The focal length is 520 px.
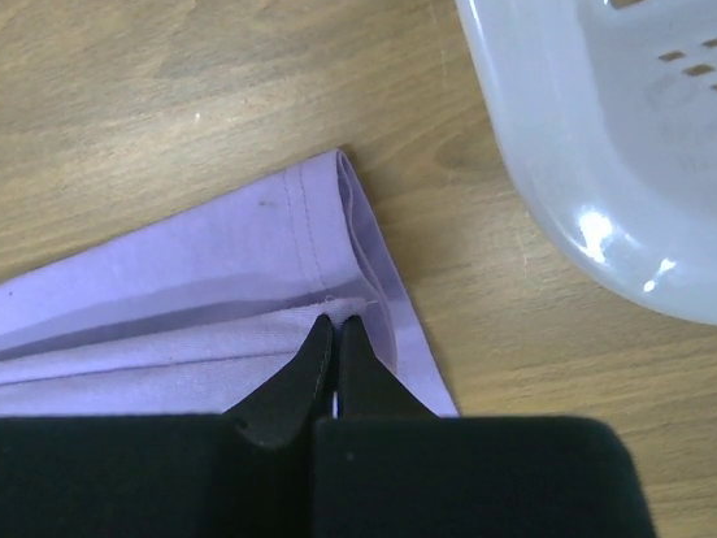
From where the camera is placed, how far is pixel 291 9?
0.161 meters

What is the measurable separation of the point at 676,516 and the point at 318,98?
226mm

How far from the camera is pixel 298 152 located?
178mm

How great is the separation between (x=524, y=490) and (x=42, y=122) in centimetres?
20.9

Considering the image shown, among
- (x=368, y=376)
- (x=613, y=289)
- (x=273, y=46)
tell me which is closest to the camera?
(x=613, y=289)

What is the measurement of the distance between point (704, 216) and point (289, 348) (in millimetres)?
140

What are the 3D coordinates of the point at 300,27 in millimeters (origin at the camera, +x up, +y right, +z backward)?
(77, -19, -163)

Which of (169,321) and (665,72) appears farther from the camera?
(169,321)

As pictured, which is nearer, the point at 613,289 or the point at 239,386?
the point at 613,289

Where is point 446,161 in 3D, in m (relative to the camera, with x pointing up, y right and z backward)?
(0.036, 0.030, -0.174)

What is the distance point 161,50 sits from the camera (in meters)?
0.171

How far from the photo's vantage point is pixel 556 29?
0.204 ft

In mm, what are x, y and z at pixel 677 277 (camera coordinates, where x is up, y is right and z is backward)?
(-1, 44, -71)

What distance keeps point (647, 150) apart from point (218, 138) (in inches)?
5.50

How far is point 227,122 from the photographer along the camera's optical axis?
0.581 feet

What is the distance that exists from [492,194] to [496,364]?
2.68 inches

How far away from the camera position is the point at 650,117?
4.06 inches

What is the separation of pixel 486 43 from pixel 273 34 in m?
0.120

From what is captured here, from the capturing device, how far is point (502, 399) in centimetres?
20.6

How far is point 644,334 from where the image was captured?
0.189 m

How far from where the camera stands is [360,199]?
0.587 feet

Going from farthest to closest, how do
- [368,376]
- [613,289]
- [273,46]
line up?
[273,46] → [368,376] → [613,289]

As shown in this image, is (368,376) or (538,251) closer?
(368,376)
